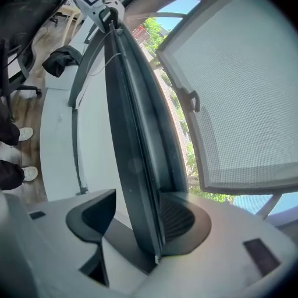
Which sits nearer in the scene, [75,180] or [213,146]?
[213,146]

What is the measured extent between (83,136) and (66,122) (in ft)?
0.993

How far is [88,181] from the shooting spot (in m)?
0.614

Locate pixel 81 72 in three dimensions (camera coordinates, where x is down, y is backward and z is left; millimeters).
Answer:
(-573, -402, 481)

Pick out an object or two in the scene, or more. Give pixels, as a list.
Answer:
- rail (131, 116)

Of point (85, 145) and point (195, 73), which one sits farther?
point (85, 145)

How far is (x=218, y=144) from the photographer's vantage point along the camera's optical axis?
305 mm

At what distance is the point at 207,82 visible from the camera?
0.281m

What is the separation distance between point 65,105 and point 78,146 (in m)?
0.480

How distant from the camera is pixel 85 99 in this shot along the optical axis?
0.565 meters

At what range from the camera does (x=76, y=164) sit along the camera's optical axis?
0.638 m

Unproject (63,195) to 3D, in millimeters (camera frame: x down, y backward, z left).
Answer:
(420, -508, 729)

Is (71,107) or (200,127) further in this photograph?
(71,107)

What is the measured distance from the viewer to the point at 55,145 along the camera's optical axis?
525mm

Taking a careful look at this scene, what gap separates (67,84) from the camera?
0.545 metres

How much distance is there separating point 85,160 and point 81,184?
0.822 feet

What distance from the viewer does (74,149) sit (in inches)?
25.42

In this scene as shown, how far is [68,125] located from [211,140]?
3.562ft
